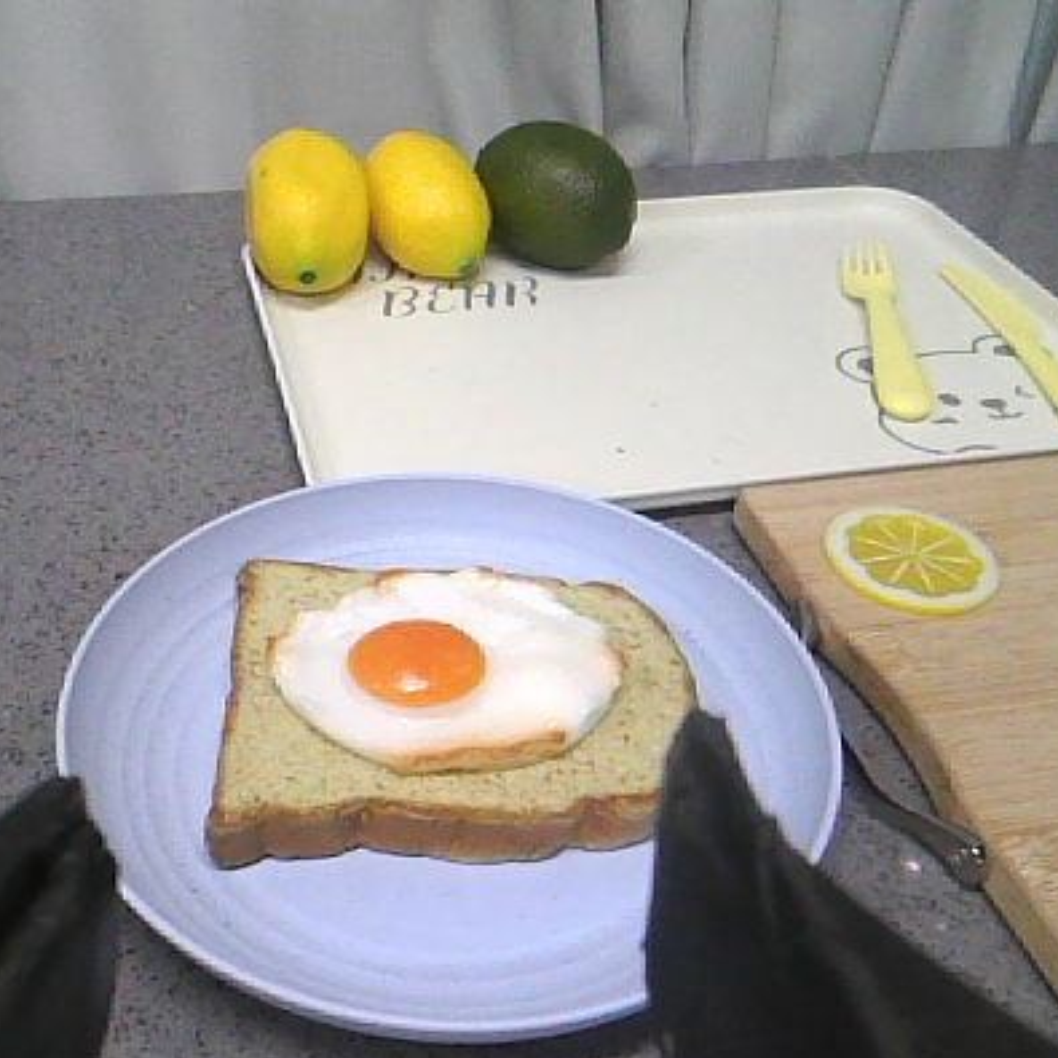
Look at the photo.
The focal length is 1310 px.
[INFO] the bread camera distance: 362 mm
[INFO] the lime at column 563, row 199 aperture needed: 69 mm
